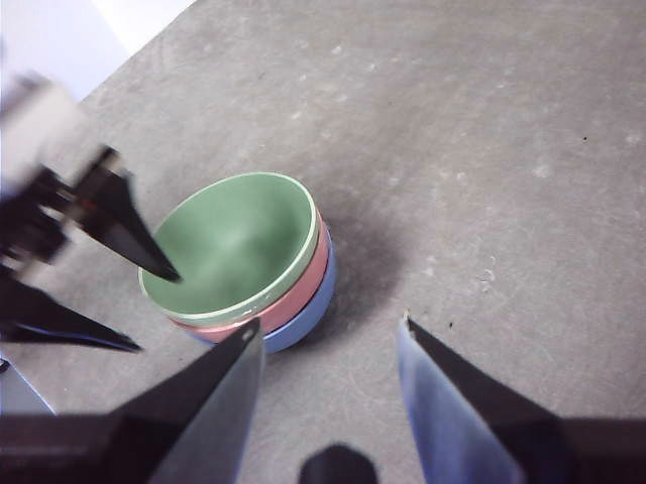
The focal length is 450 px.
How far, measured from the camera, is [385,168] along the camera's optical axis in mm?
510

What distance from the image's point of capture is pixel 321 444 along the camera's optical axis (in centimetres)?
36.2

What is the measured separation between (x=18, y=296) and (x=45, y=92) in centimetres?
11.9

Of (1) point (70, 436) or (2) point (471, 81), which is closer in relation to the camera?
(1) point (70, 436)

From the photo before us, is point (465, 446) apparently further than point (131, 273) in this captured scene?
No

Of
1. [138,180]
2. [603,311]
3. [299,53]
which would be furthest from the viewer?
[299,53]

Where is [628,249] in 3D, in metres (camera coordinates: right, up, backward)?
(0.245, -0.007, -0.376)

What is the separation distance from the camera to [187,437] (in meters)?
0.076

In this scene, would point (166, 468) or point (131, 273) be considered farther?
point (131, 273)

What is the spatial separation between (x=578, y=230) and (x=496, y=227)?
6.8 cm

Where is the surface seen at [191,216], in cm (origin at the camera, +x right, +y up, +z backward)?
(-12.5, 2.2, -40.7)

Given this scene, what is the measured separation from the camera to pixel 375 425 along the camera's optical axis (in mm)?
358

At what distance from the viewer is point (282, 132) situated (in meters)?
0.599

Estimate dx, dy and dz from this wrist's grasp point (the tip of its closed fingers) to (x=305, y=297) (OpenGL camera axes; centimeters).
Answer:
(-1.9, -1.8, -21.1)

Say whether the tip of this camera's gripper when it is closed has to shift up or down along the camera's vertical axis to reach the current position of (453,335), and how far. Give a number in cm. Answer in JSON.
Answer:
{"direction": "down", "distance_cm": 5.3}

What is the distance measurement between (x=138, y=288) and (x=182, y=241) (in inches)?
5.72

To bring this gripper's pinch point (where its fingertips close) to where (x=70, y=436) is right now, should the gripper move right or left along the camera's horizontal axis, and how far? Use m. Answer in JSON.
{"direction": "left", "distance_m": 0.031}

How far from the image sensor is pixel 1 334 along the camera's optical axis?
0.887 ft

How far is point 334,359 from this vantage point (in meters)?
0.398

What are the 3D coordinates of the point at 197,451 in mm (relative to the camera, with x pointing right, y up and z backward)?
(-24, -38, -81)

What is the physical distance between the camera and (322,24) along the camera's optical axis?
726 millimetres

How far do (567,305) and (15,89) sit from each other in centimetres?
40.1

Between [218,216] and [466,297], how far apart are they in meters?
0.235

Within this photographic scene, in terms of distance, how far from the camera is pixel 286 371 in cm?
40.5

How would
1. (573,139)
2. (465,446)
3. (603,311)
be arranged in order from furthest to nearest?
(573,139) → (603,311) → (465,446)

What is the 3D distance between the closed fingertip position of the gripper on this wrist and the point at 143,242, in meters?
0.229

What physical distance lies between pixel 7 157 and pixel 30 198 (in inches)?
1.67
